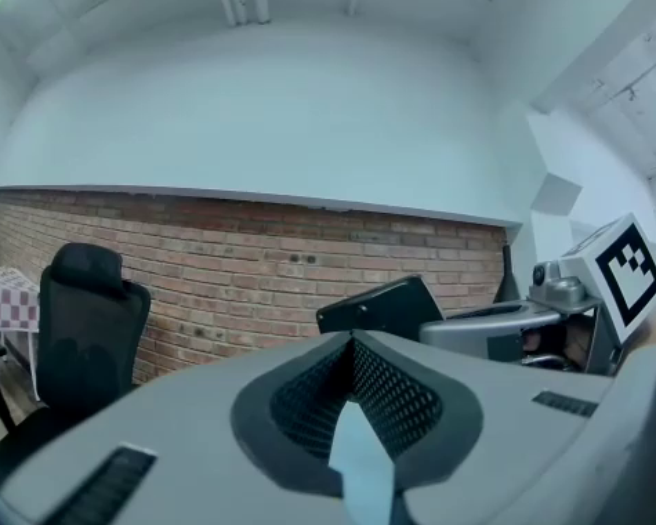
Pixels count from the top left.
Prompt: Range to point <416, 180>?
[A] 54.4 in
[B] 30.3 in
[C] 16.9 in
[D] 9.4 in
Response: B

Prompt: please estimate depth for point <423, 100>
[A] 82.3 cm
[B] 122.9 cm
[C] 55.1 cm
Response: A

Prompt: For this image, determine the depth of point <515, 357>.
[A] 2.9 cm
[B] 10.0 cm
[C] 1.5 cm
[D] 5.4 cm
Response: B

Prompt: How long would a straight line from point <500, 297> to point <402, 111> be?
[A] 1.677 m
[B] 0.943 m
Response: B

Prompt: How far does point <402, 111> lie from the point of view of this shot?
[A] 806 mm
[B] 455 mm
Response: A

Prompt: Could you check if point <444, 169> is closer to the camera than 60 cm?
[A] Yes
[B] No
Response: B

